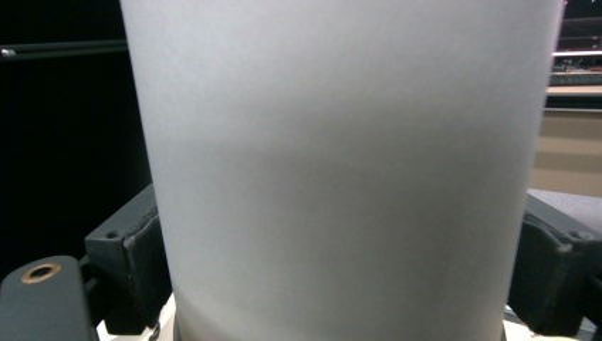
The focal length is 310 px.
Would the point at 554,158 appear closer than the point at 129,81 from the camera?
No

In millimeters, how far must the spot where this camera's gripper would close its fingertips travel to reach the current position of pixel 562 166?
1575

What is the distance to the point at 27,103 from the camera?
854 millimetres

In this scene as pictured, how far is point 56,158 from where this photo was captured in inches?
37.12

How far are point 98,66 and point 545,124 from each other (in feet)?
5.51

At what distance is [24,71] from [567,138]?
1.86 meters

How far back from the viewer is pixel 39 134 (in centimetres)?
89.2

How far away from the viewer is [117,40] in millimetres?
1046

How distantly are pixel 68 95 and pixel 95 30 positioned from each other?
9.06 inches

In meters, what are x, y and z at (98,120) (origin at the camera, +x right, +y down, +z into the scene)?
(-0.685, -0.171, 1.042)

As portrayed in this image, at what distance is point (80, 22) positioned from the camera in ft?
3.08

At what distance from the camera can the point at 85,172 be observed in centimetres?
103.2

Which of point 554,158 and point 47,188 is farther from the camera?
point 554,158

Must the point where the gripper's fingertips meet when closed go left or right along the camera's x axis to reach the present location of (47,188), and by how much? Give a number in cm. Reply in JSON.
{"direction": "left", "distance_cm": 77.9}

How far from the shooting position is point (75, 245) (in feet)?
3.38

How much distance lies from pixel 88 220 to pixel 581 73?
2.08 metres

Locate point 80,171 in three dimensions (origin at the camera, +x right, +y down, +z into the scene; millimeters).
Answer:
(-726, 3, 1012)

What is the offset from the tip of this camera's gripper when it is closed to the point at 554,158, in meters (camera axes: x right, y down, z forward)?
(1.042, -0.056, 1.152)

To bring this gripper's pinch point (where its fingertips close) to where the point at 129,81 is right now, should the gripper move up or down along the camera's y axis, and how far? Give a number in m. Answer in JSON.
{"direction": "up", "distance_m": 0.329}

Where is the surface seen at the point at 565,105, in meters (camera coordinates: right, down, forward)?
(0.765, -0.186, 0.882)

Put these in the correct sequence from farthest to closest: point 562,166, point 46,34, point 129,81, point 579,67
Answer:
1. point 579,67
2. point 562,166
3. point 129,81
4. point 46,34

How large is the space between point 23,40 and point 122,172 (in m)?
0.49

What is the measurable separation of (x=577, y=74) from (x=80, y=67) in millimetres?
1933

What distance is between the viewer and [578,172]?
49.16 inches

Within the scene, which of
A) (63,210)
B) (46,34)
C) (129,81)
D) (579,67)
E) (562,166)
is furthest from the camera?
(579,67)

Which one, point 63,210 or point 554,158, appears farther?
point 554,158

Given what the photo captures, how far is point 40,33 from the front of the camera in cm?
85.6
